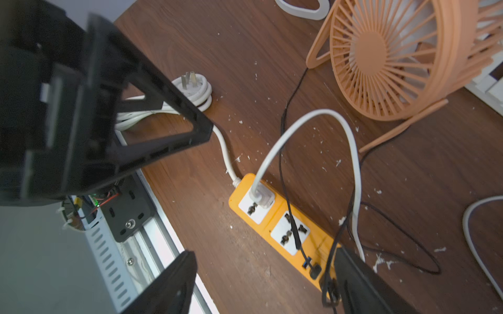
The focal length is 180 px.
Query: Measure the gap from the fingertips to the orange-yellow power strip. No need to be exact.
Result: 11cm
